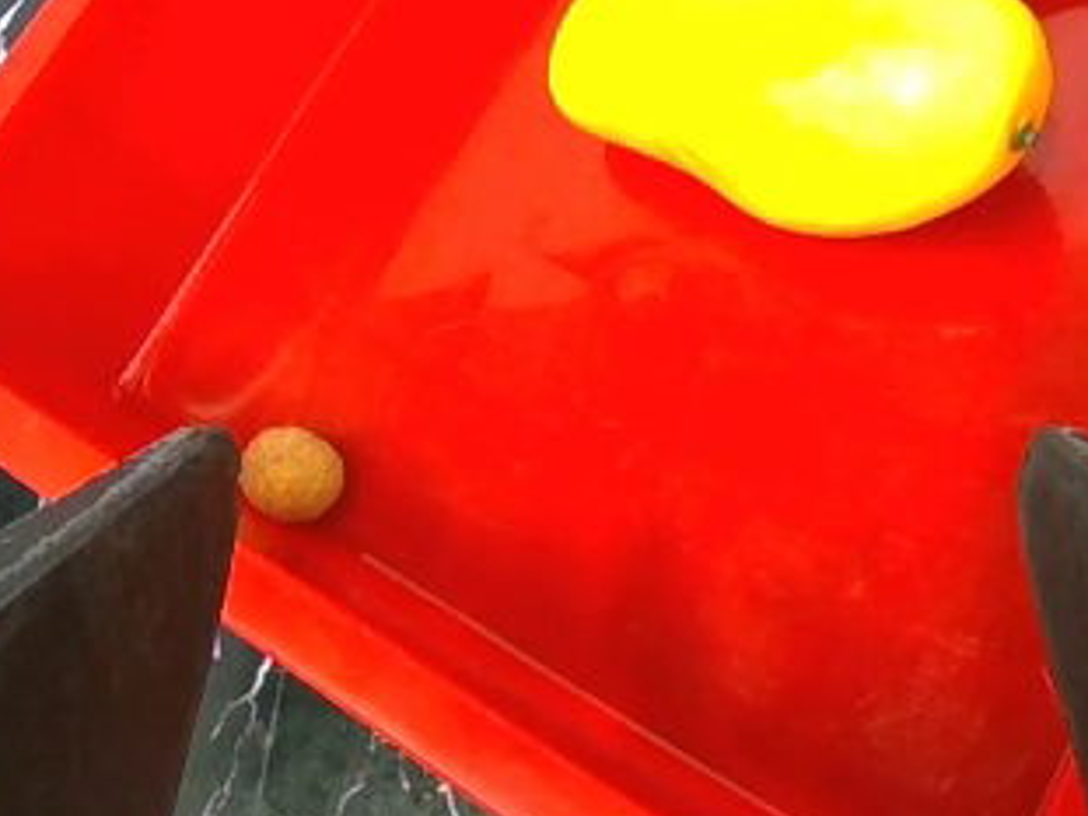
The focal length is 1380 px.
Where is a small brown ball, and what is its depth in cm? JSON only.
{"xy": [288, 474], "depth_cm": 31.9}
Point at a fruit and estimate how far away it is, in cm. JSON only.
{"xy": [848, 82], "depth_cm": 27.6}
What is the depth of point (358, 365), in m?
0.349
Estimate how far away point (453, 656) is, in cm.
29.4
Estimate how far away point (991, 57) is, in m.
0.266
